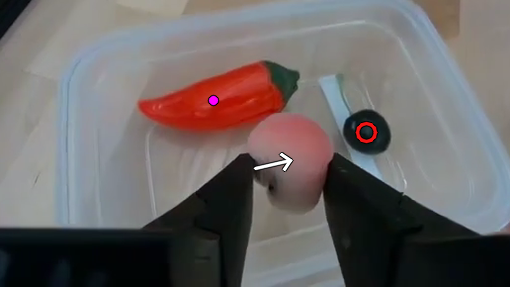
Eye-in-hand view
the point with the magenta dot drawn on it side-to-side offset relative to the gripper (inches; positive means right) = -1.3
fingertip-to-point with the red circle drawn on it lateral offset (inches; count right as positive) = +1.7
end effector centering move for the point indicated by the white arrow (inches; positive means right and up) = (+0.0, +0.3)
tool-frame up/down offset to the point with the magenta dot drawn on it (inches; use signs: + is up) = +0.2
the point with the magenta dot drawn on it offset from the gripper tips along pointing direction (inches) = 2.3
